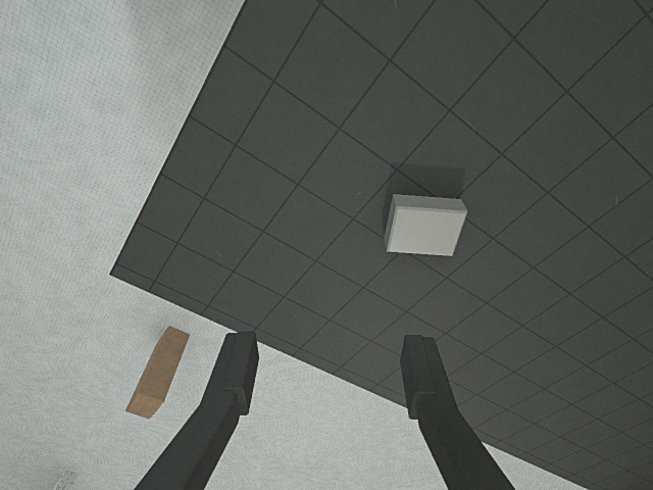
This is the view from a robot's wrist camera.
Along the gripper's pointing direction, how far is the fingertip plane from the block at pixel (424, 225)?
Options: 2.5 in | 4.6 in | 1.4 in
4.6 in
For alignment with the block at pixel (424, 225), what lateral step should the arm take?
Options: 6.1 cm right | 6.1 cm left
6.1 cm right
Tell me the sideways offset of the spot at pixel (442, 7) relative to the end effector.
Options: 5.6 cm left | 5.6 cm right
5.6 cm right
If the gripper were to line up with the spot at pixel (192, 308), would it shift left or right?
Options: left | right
left
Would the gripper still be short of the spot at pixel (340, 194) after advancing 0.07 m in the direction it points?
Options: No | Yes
Yes
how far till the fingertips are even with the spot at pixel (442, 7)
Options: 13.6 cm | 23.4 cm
13.6 cm
